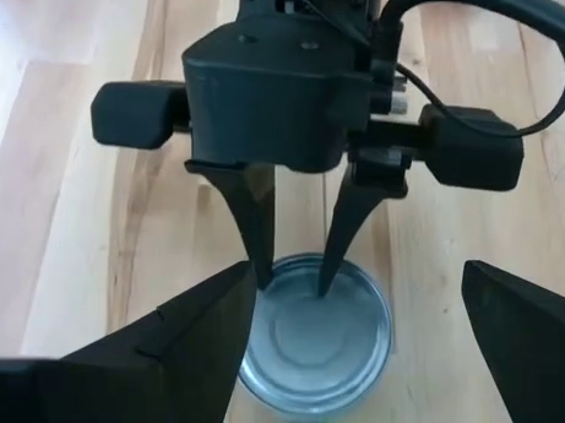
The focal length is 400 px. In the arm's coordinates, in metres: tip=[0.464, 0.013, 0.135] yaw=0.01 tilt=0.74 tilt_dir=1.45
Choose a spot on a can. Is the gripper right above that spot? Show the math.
Can: pixel (313, 342)
Going straight down, the gripper lands at: (322, 321)
Offset right in the picture: about -0.005 m
Offset up in the picture: about -0.011 m
Picture right, in the arm's axes = (cos(yaw), sin(yaw)) = (cos(0.01), sin(0.01)) = (1.000, 0.010)
Picture up, in the arm's axes = (-sin(yaw), cos(yaw)) = (-0.010, 1.000)
Move = offset right * picture right + offset up * picture up = -0.005 * (1.000, 0.010) + (-0.011) * (-0.010, 1.000) = (-0.005, -0.011) m
Goal = tip + move = (0.464, 0.013) + (-0.005, -0.011) = (0.459, 0.002) m
Distance to move = sqrt((-0.005)^2 + (-0.011)^2) = 0.012 m
Lined up (within 0.02 m)? 0.012 < 0.02, so yes
